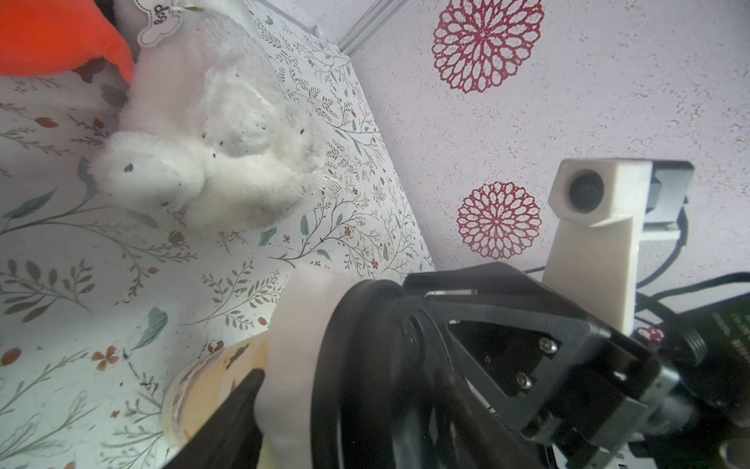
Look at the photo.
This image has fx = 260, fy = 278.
Reading the photo as a north-up map, which of the paper tag seen at [156, 22] or the plush dog would you reach first when walking in from its northern edge? the paper tag
Which answer, left or right, is the true side of the gripper where the plush dog sits in the camera view? left
Taking leftward in the camera view as positive, is the sideways position of the paper tag seen at [156, 22] minus that of the gripper negative or positive? positive
If the plush dog were pushed directly away from the centre of the photo, which way would it move in the image, right or left? left
